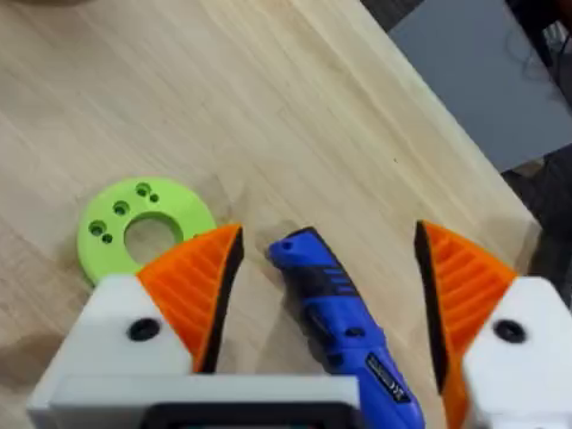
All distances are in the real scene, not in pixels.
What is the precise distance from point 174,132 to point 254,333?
0.166 meters

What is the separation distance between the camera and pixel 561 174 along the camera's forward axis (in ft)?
7.124

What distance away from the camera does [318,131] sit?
1.345ft

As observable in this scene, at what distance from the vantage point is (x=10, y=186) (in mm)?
285

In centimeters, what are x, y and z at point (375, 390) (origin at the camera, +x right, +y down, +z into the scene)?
(6.7, 13.0, 32.0)

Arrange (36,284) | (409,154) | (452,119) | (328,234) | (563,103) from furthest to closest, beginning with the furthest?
(563,103)
(452,119)
(409,154)
(328,234)
(36,284)

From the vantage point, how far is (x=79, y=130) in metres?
0.312

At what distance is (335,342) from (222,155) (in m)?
0.172

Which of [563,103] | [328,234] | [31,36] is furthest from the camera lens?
[563,103]

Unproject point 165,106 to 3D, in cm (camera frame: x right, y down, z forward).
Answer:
(-9.3, -8.4, 34.5)

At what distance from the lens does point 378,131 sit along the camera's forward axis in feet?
1.469

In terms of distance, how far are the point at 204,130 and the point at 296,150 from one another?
0.084 m

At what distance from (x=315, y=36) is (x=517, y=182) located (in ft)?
6.064

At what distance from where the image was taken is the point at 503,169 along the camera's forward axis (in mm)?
1377

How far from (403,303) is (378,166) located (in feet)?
0.451

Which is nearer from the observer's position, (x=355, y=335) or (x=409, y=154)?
(x=355, y=335)

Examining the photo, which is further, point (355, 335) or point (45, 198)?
point (355, 335)

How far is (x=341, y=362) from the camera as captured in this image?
325 millimetres

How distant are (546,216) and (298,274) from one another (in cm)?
209.2

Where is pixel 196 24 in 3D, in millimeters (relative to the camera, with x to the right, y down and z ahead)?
(-76, -163, 377)

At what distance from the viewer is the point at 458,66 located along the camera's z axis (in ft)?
4.368

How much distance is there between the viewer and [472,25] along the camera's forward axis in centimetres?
125.4

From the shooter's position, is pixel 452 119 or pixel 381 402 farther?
pixel 452 119
